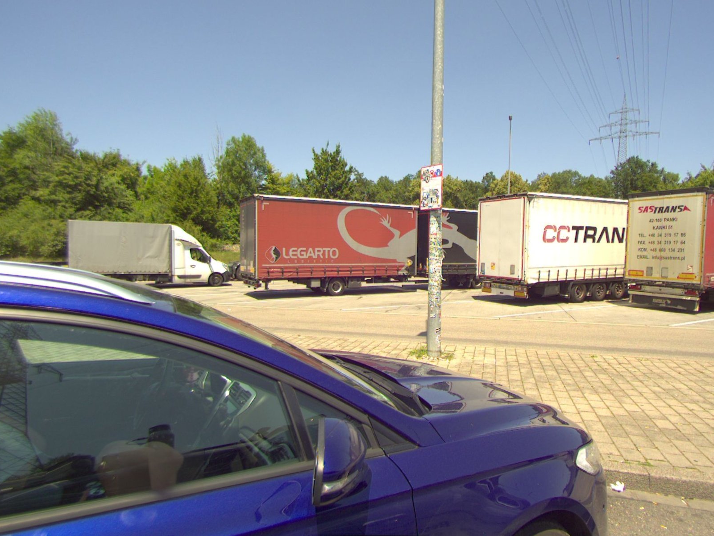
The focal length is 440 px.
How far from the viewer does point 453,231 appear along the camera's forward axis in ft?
72.7

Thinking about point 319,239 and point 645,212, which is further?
point 319,239

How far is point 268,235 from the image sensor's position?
17729 millimetres

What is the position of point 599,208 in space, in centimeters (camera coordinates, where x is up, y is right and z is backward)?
(233, 985, -1744)

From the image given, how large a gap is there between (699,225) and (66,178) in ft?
138

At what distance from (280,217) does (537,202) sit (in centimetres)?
992

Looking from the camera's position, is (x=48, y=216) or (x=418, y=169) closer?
(x=418, y=169)

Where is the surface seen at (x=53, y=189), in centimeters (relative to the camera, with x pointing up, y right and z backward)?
(623, -2492, -3740)

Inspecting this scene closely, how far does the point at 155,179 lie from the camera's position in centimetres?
4316

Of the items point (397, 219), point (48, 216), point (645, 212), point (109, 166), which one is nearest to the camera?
point (645, 212)

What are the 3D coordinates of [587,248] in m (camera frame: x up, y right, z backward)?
(0.77, 9.30, -17.29)

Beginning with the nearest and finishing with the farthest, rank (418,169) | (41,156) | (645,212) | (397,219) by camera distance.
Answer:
(418,169)
(645,212)
(397,219)
(41,156)

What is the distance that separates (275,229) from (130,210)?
2638 cm

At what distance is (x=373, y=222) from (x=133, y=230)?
11.8m

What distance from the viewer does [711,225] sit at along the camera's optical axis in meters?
14.0

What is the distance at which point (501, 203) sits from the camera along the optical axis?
16.4 metres

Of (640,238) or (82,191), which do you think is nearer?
(640,238)

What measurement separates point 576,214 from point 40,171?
41.5 metres

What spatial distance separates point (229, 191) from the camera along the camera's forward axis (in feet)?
137

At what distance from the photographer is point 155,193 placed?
146 ft

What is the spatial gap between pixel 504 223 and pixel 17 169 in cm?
5101

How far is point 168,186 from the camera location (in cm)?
3820

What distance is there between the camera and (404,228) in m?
20.7
